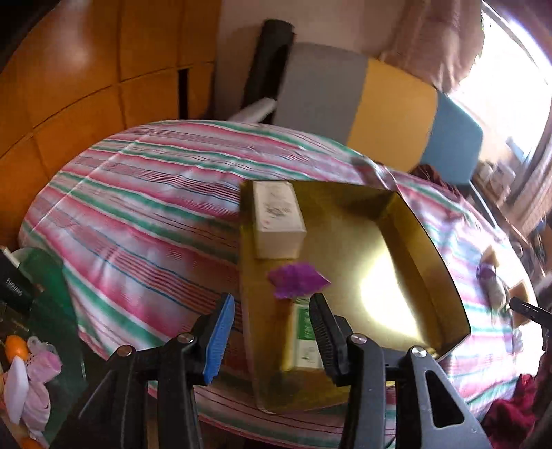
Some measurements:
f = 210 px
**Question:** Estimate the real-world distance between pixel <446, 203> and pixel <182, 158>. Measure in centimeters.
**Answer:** Roughly 65.7 cm.

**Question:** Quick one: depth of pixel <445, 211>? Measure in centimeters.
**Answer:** Roughly 41.6 cm.

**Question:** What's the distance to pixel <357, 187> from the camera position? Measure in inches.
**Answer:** Roughly 12.5 in.

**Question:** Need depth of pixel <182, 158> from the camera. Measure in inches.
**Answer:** Roughly 15.8 in.

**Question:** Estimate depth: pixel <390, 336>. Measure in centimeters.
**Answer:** Roughly 21.4 cm.

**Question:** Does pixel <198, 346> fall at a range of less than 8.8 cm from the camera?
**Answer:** Yep.

